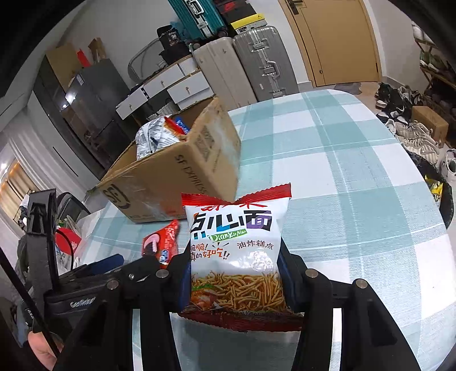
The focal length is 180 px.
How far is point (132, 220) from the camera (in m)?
0.289
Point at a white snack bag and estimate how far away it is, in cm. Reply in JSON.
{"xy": [235, 240], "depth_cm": 9.5}
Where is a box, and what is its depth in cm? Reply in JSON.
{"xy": [146, 188], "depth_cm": 20.6}
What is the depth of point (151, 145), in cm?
28.1
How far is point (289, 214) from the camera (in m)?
0.196
